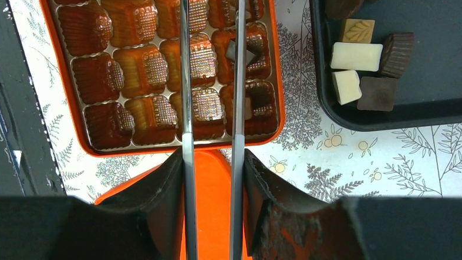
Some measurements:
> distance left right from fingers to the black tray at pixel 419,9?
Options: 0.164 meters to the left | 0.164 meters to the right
0.164 meters to the right
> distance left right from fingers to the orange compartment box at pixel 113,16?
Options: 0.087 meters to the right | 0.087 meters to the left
0.087 meters to the left
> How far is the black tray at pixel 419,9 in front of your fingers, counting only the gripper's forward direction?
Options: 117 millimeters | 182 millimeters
117 millimeters
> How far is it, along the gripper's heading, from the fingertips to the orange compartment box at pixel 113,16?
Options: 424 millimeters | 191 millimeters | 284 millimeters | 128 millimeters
128 millimeters
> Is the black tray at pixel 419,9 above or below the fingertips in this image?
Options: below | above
above
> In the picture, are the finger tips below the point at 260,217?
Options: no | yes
no
